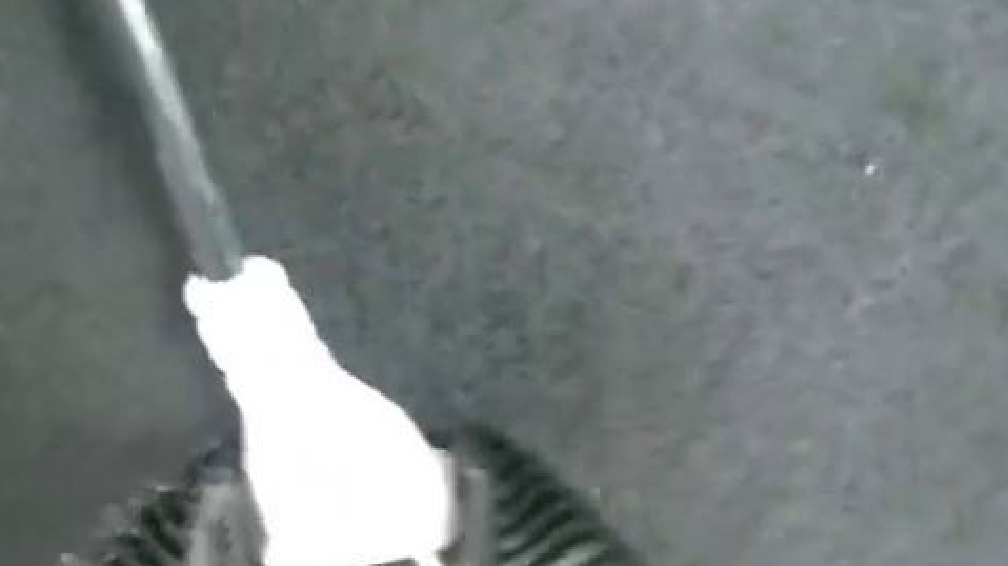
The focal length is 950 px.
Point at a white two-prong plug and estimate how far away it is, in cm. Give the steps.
Position in the image: (308, 415)
Edge pixels: (242, 465), (407, 416)
Span in pixels = √((407 - 242)² + (465 - 416)²) = 172 px
Real span ≈ 2.1 cm
Depth = focal length · real span / span in pixels = 950 · 2.1 / 172 = 11.6 cm
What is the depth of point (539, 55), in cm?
10.0
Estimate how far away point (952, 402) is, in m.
0.122
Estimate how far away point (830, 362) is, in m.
0.118
